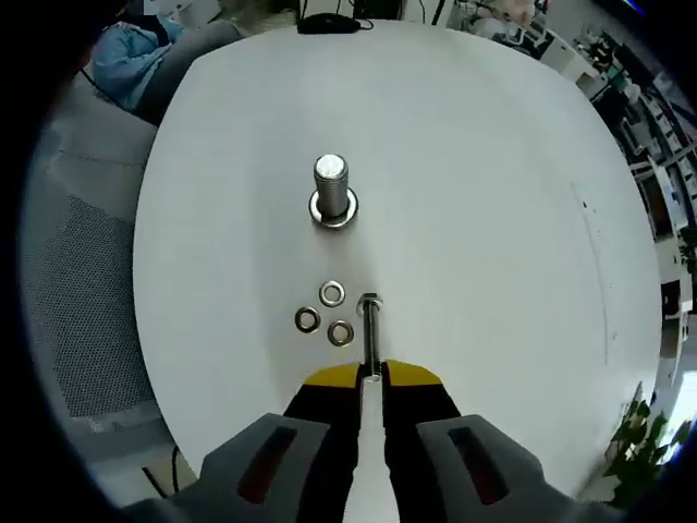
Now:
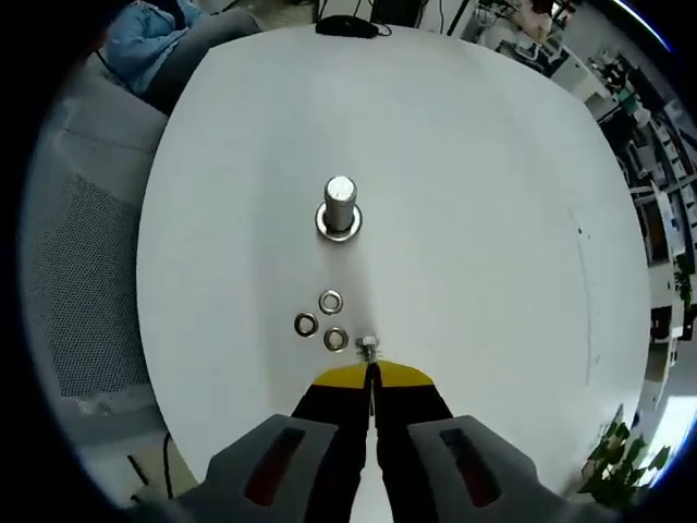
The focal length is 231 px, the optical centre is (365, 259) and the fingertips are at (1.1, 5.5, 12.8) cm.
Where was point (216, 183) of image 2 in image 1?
[207, 184]
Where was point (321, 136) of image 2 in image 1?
[310, 128]
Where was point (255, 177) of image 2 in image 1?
[246, 173]
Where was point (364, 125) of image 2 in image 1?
[352, 115]
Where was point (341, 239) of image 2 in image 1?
[337, 225]
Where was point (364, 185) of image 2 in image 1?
[359, 176]
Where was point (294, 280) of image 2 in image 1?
[292, 274]
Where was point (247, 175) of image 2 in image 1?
[238, 173]
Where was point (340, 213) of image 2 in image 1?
[332, 194]
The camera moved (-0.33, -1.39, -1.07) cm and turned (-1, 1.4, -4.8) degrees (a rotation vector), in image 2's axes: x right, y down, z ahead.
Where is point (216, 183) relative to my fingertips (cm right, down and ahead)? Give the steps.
Match in image 1: (207, 184)
Lens distortion: too large to triangulate
Depth ~ 18.2 cm
Right of the camera ~ -14.7 cm
Down from the camera ~ -7.4 cm
From the fingertips = (right, down, depth) - fingertips = (-14.7, -7.4, 18.2) - (1.1, 5.5, 12.8) = (-15.8, -12.9, 5.4) cm
Would the fingertips close on that exact spot? no
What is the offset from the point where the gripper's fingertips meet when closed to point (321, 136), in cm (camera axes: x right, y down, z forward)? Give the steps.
Match in image 1: (310, 128)
Lens distortion: too large to triangulate
Depth ~ 20.5 cm
Right of the camera ~ -4.4 cm
Down from the camera ~ -12.3 cm
From the fingertips = (right, down, depth) - fingertips = (-4.4, -12.3, 20.5) - (1.1, 5.5, 12.8) = (-5.5, -17.8, 7.7) cm
Would the fingertips close on that exact spot? no
